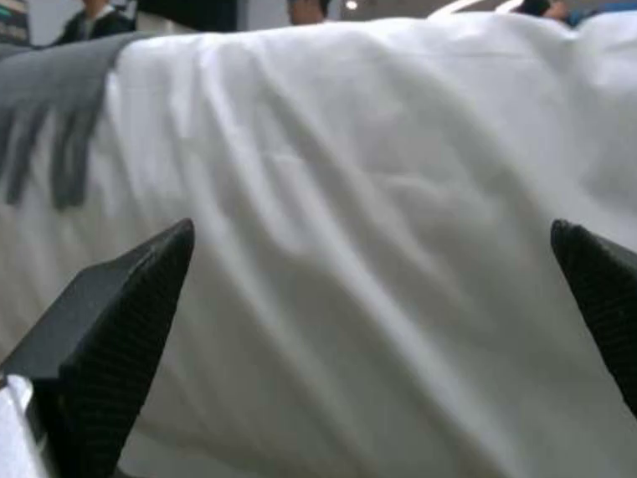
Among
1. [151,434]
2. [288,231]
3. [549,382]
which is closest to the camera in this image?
[549,382]

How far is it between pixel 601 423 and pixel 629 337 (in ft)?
0.266

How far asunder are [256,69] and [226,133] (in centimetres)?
3.3

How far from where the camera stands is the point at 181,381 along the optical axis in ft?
0.834

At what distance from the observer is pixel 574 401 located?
0.150 metres

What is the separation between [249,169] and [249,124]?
21 mm

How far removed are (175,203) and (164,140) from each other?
0.121ft

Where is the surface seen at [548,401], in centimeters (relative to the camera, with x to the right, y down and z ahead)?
(8.8, 4.7, 15.1)

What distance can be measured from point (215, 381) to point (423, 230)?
0.449 feet

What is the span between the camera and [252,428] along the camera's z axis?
22.6cm

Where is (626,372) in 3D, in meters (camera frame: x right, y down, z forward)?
(0.069, 0.023, 0.087)

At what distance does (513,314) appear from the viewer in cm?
15.5

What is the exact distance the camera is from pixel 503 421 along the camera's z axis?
0.158m

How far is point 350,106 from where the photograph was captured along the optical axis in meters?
0.200

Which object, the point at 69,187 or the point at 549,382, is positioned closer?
the point at 549,382

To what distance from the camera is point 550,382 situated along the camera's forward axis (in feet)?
0.500

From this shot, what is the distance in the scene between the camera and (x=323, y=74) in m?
0.209

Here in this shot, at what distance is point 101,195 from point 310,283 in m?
0.187

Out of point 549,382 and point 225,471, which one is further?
point 225,471

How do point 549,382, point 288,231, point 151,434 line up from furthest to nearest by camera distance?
1. point 151,434
2. point 288,231
3. point 549,382

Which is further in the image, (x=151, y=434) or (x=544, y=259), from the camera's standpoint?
(x=151, y=434)

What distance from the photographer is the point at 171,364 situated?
25.7 centimetres

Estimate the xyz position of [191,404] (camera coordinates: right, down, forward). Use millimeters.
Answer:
(-77, 76, 253)
